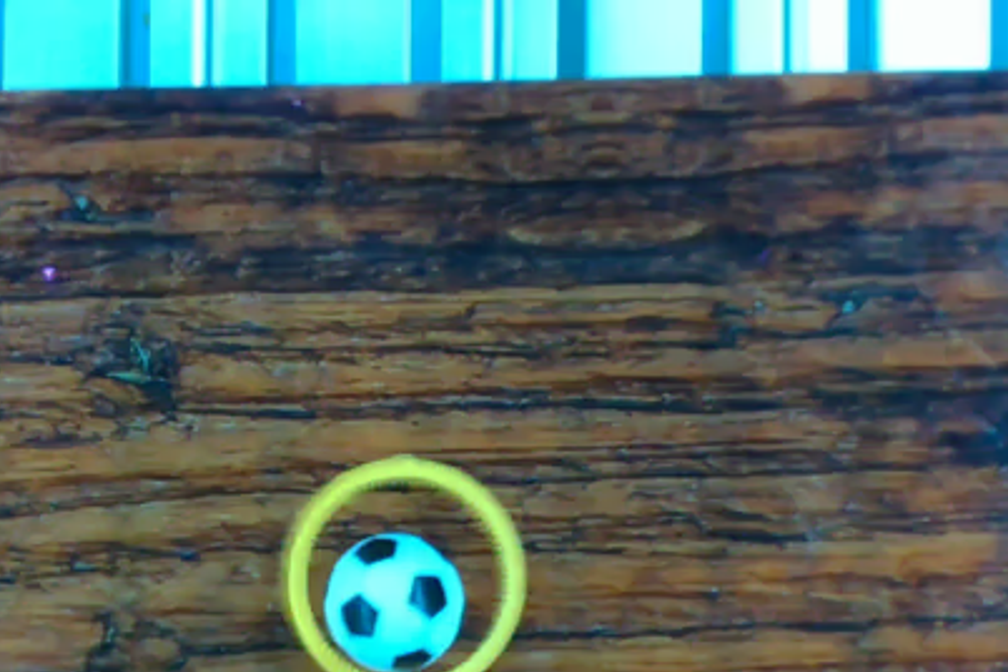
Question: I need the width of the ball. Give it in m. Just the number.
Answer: 0.035

